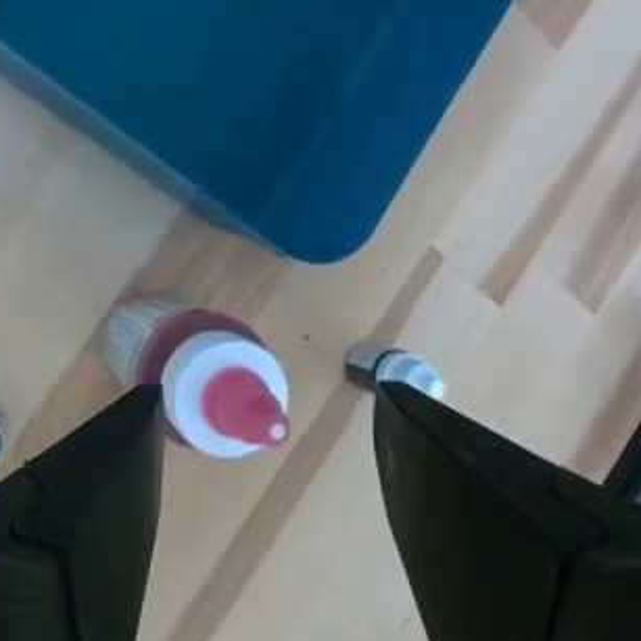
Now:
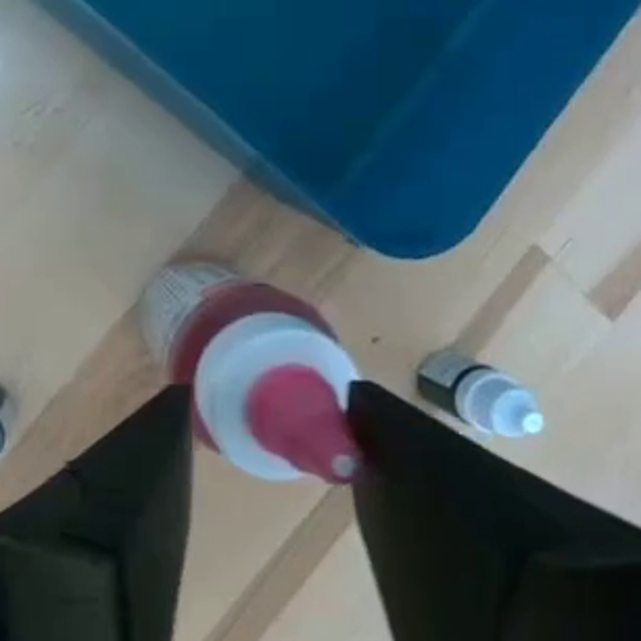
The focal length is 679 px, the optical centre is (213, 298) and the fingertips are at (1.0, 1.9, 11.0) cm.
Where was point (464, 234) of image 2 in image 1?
[367, 236]
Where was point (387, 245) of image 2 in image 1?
[306, 253]
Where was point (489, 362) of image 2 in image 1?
[401, 346]
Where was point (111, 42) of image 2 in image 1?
[71, 110]
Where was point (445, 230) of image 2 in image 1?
[351, 236]
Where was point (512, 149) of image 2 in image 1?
[397, 164]
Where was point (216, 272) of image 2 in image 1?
[160, 306]
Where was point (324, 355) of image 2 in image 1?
[259, 359]
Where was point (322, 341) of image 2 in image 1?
[255, 349]
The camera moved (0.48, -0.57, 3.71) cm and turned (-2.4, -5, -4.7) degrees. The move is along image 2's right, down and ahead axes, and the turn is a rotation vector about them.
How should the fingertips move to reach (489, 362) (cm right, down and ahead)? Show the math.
Match in image 1: (401, 346)
Lens distortion: small
With the camera's turn undone = (401, 346) rotated by (2.4, 5, 4.7) degrees = (462, 337)
Shift in x = 462 − 489 = -27 px
Pixels from centre = 462 − 213 = 249 px
Depth = (focal length × move right − pixels from centre × move ahead) / shift = (679 × 0.48 − 249 × 3.71) / (-27) = (325.92 − 923.79) / (-27) = -597.87 / (-27) = 22.1 cm
Right of the camera = (x − centre x) × depth / focal length = (489 − 213) × 22.1 / 679 = 9.0 cm
Down from the camera = (y − centre y) × depth / focal length = (362 − 298) × 22.1 / 679 = 2.1 cm
From the fingertips = (right, down, depth) − fingertips = (9.0, 2.1, 22.1) − (1.0, 1.9, 11.0) = (8.0, 0.2, 11.1) cm
Is that point where the fingertips would close? no
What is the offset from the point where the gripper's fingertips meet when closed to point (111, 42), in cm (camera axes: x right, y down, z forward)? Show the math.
Match in image 1: (71, 110)
Lens distortion: small
With the camera's turn undone = (71, 110) rotated by (2.4, 5, 4.7) degrees = (147, 73)
Shift in x = 147 − 111 = 36 px
Pixels from centre = 147 − 213 = -66 px
Depth = (focal length × move right − pixels from centre × move ahead) / shift = (679 × 0.48 − (-66) × 3.71) / 36 = (325.92 − (-244.86)) / 36 = 570.78 / 36 = 15.9 cm
Right of the camera = (x − centre x) × depth / focal length = (111 − 213) × 15.9 / 679 = -2.4 cm
Down from the camera = (y − centre y) × depth / focal length = (42 − 298) × 15.9 / 679 = -6.0 cm
From the fingertips = (right, down, depth) − fingertips = (-2.4, -6.0, 15.9) − (1.0, 1.9, 11.0) = (-3.4, -7.9, 4.9) cm
Is that point where the fingertips would close? no
